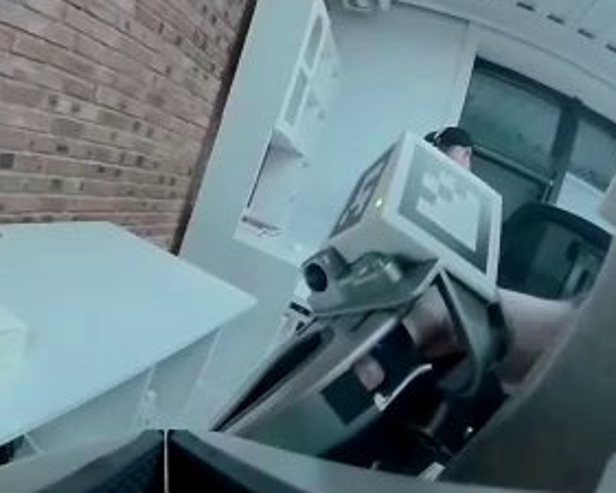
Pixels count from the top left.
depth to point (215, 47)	1.29 m
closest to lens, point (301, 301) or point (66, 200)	Point (66, 200)
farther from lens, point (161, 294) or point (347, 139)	Point (347, 139)
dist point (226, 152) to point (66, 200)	0.77 m
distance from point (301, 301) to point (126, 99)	1.06 m
